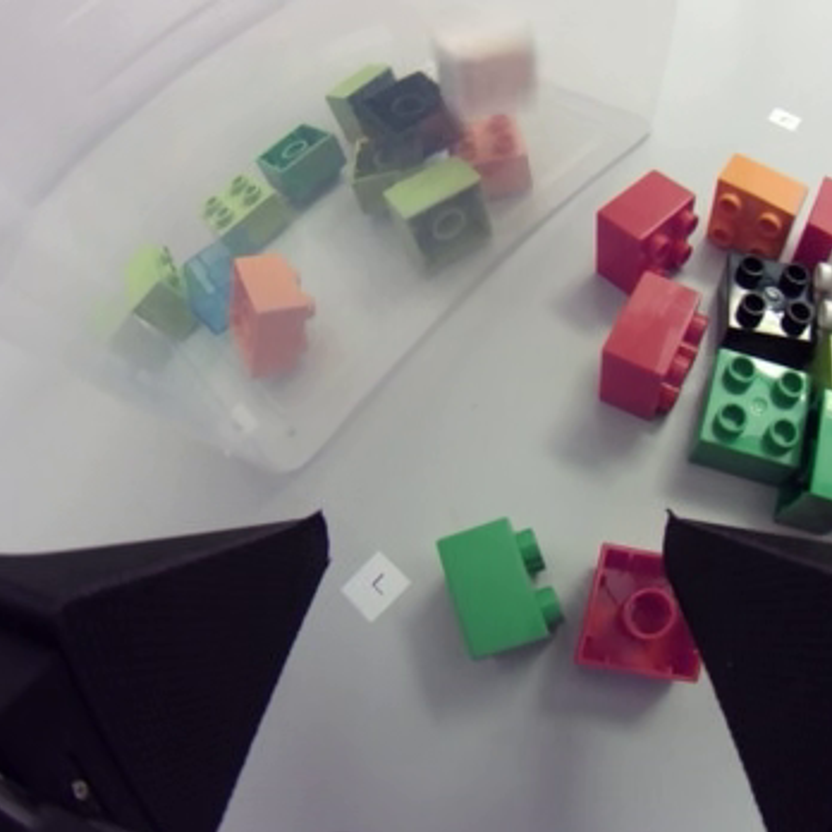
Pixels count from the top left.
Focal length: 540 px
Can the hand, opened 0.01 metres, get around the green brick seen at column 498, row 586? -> nope
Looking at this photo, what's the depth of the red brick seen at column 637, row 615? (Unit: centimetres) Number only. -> 12.7
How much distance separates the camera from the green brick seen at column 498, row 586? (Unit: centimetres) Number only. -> 12.3
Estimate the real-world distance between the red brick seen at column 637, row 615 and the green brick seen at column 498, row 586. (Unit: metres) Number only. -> 0.038
